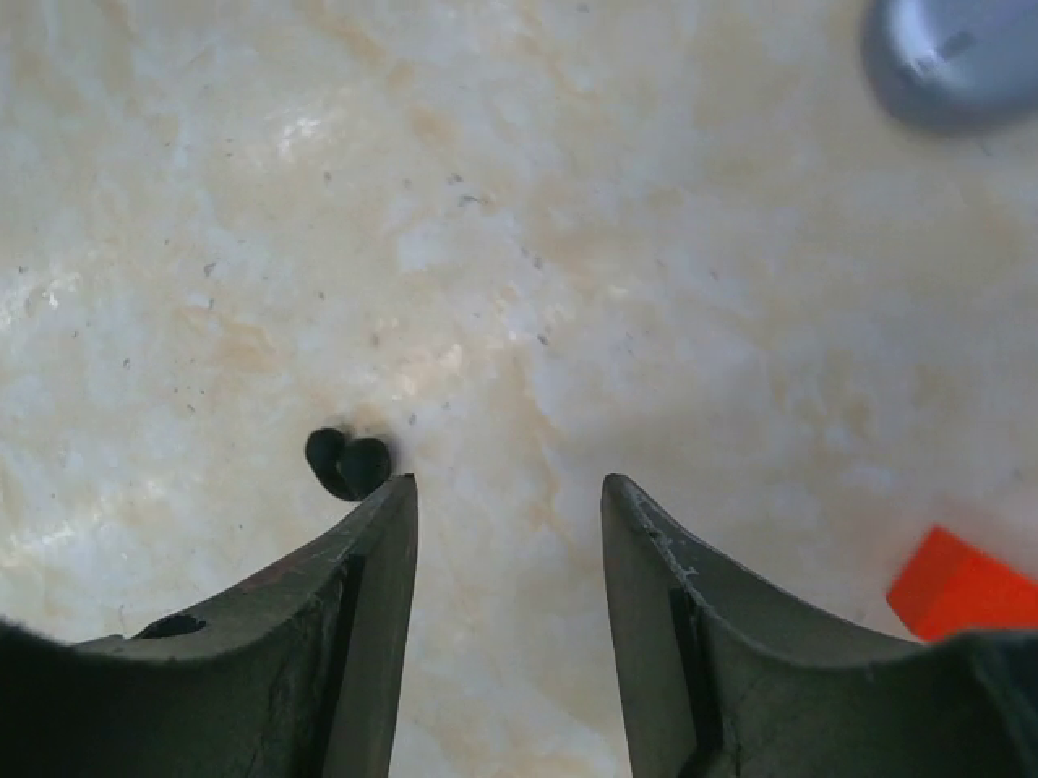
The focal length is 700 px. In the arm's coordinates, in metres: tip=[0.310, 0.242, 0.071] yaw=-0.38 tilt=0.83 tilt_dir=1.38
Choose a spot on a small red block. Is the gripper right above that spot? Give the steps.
Small red block: pixel (985, 587)
Going straight down, the gripper lands at: (552, 452)
Error right in the image ~ 0.106 m
Error up in the image ~ -0.025 m
Image right, in the arm's axes = (cos(yaw), sin(yaw)) = (cos(-0.38), sin(-0.38)) = (0.929, -0.371)
Image up, in the arm's axes = (-sin(yaw), cos(yaw)) = (0.371, 0.929)
Move = error right * image right + error up * image up = 0.106 * (0.929, -0.371) + (-0.025) * (0.371, 0.929) = (0.089, -0.063) m
New position = tip + move = (0.310, 0.242) + (0.089, -0.063) = (0.399, 0.179) m
Distance to move = sqrt(0.089**2 + (-0.063)**2) = 0.109 m
Lined up (within 0.02 m)? 0.109 >= 0.02, so no
